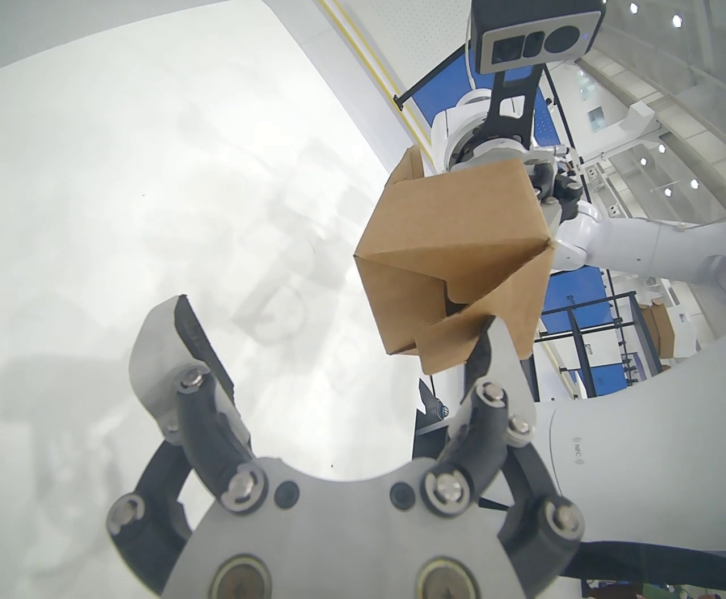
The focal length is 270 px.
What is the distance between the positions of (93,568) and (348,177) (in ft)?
1.76

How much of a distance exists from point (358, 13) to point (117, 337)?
123.24 inches

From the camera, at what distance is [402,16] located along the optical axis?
205.3 cm

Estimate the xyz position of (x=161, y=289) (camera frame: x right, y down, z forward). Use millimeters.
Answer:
(-152, -12, 217)

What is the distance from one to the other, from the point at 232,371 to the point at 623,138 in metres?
6.56

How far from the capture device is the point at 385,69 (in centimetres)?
239.7

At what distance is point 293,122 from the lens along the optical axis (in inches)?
15.69

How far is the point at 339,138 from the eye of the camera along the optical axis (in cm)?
48.8

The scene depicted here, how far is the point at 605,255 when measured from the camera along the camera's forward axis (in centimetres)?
43.0

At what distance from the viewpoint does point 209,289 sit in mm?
248

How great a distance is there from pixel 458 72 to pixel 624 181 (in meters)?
4.23

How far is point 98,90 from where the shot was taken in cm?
21.0

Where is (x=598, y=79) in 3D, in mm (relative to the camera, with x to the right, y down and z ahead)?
(4110, -3676, 3944)

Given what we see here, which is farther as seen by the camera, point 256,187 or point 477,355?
point 256,187

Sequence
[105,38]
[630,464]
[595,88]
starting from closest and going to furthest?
1. [105,38]
2. [630,464]
3. [595,88]

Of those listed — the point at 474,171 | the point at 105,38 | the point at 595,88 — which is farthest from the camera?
the point at 595,88

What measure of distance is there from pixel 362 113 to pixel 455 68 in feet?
3.55

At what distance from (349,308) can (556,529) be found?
13.51 inches

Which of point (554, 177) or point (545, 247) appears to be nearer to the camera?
point (545, 247)

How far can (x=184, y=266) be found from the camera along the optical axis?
0.23 meters

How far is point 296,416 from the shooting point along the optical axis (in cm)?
28.2

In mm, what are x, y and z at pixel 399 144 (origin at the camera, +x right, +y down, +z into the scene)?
(463, -1424, 2381)

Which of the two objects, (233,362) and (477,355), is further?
(233,362)
